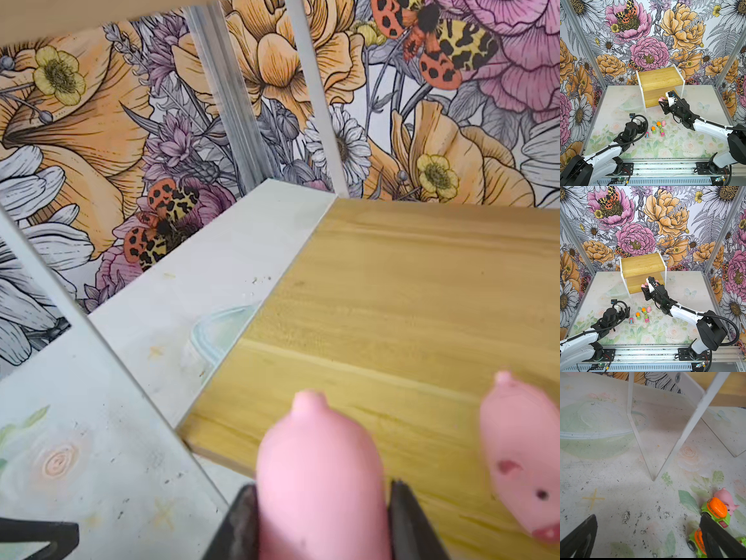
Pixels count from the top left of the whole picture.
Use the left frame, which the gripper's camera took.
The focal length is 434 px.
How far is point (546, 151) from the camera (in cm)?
45.6
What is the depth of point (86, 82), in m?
0.571
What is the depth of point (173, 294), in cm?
57.5
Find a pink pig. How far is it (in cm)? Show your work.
Position in the image: (320, 474)
Opposite edges: (259, 508), (385, 508)
Span in the image = 385 - 259 = 126 px
Real span ≈ 2.5 cm
Depth = focal length · real span / span in the image = 434 · 2.5 / 126 = 8.6 cm
